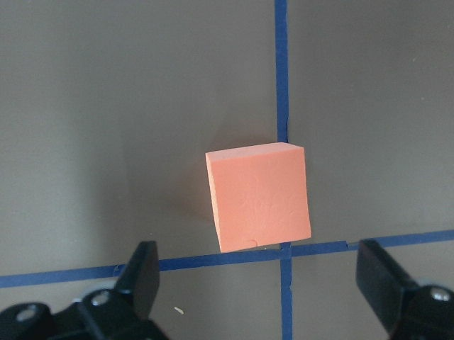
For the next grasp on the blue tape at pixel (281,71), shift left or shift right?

right

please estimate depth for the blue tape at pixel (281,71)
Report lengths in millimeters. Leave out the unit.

262

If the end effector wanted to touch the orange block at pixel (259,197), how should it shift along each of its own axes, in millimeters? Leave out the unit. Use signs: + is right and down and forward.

[+4, -8, +58]

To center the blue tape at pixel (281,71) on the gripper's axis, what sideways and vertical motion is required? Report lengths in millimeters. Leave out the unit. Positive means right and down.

[+24, -92]

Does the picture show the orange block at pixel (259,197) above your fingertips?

yes

